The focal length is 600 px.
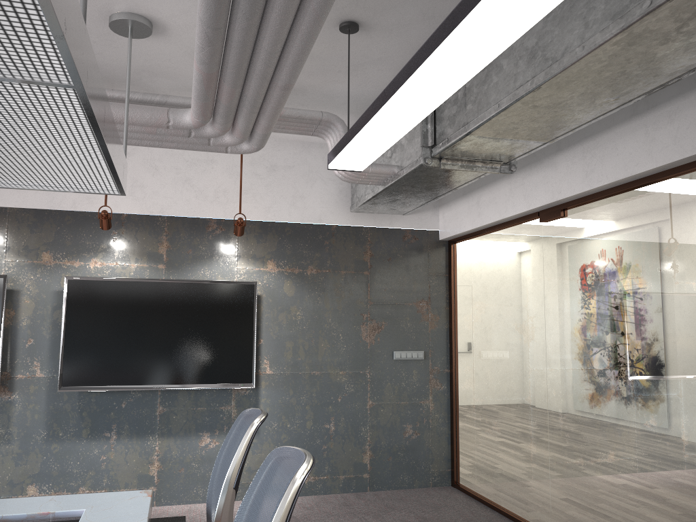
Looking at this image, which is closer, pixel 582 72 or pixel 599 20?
pixel 599 20

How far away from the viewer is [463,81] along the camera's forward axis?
2254 mm

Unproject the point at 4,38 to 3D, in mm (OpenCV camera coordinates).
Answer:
(-940, -609, 1650)

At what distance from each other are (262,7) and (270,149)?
3381mm

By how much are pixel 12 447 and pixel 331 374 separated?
2.74m

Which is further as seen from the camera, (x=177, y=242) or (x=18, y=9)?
(x=177, y=242)

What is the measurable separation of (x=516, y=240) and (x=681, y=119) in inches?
75.0

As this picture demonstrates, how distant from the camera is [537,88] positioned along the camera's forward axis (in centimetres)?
288

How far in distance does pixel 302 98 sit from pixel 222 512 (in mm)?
3324

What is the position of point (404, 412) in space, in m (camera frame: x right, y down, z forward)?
(0.55, 1.48, 5.88)

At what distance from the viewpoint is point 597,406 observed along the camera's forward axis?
3960 mm

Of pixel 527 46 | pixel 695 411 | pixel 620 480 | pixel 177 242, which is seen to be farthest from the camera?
pixel 177 242

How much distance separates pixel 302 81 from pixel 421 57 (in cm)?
246

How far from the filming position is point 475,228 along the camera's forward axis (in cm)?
547

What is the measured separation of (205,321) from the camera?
5339 millimetres

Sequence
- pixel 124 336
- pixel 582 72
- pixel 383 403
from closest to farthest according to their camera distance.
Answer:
pixel 582 72 → pixel 124 336 → pixel 383 403

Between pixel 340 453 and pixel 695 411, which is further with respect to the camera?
pixel 340 453

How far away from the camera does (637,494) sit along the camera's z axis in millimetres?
3598

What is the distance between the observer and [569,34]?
2.64 meters

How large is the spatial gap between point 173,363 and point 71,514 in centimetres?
272

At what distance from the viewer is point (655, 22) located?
7.38ft

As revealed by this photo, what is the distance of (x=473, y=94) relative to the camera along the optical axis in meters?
3.50

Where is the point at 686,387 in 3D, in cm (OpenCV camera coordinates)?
(184, 69, 328)
